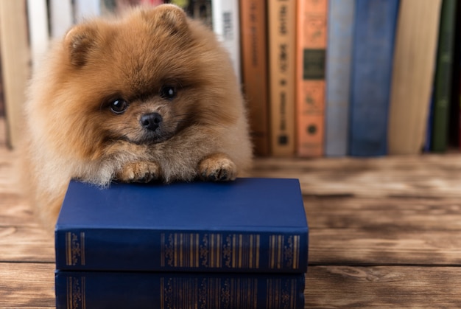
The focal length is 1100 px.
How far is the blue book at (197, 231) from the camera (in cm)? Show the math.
Opposite edges: (56, 224), (307, 224)
Physical size ≈ 22.0 cm
Size in the image = 307 - 56 = 251 px
Distance = focal length × physical size / size in the image = 1100 × 22.0 / 251 = 96.4 cm
